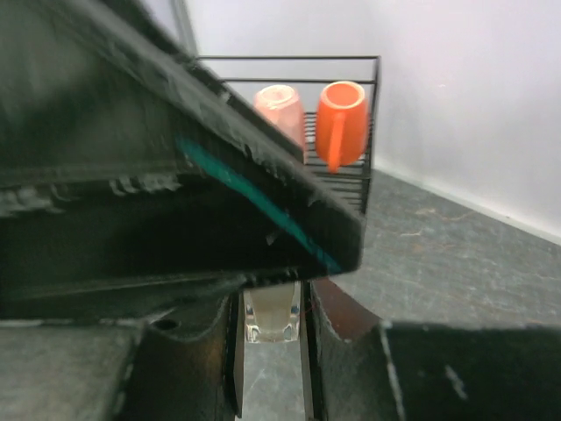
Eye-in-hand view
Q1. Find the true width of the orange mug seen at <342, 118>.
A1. 74 millimetres

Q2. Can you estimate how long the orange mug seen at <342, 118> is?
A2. 118 millimetres

